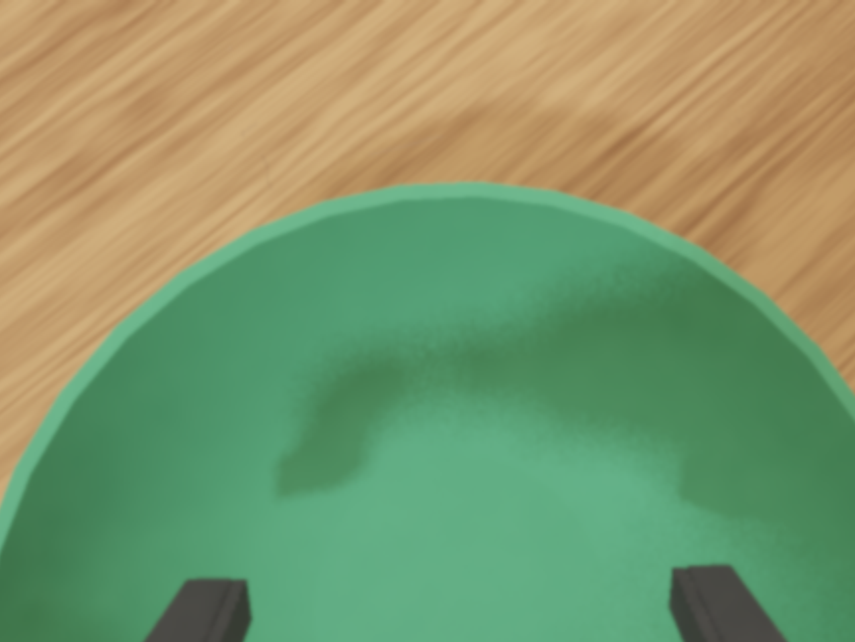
What two moves in the plane normal to the approach direction would put the TCP in line with the bowl @ 455,475, in inches? -> 0.0 in to the left, 0.1 in up
Do I correct left or right to get aligned with the spot at pixel 178,305? -> left
Is the gripper's aim off the spot at pixel 463,413 by no more than 1.4 in? (Y/N) -> Y
